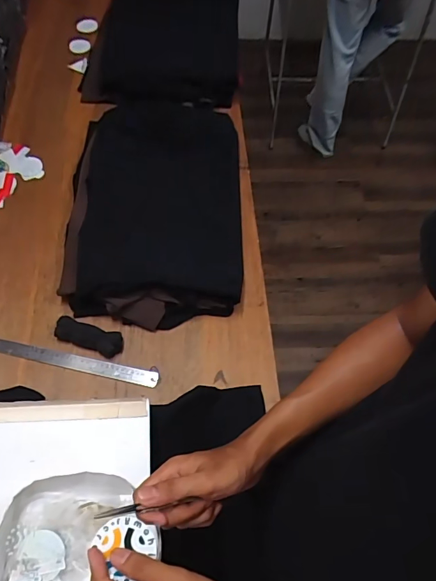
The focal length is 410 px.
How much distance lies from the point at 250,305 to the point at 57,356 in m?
0.394

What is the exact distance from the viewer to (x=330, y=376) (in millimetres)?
451

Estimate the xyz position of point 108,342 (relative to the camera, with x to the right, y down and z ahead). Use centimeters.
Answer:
(-20.6, 10.7, 76.3)

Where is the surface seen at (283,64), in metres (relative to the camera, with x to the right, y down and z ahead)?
(0.371, -1.236, 2.612)

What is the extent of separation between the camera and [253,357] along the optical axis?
2.611 feet

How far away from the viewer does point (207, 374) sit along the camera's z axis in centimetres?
77.3

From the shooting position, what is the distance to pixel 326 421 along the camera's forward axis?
0.443 m

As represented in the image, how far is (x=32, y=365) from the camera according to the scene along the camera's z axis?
75.5 centimetres

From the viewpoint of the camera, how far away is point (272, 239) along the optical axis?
1.968 meters

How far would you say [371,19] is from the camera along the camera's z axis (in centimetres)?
208.4

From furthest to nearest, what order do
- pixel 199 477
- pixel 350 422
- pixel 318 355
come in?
1. pixel 318 355
2. pixel 350 422
3. pixel 199 477

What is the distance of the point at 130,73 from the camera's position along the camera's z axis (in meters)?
1.093

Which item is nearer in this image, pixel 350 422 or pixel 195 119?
pixel 350 422

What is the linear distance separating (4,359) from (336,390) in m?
0.621

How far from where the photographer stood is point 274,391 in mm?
742

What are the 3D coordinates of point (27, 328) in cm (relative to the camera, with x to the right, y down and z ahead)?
(-37.8, 8.4, 80.5)

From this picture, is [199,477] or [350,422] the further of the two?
[350,422]

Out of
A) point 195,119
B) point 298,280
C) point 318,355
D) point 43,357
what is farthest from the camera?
point 298,280

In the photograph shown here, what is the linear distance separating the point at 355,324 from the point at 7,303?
4.626 feet

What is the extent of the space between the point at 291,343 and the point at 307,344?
0.232 feet

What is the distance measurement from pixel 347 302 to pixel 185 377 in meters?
1.236

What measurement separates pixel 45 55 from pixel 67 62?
0.074 metres

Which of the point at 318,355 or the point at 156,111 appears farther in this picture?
the point at 318,355
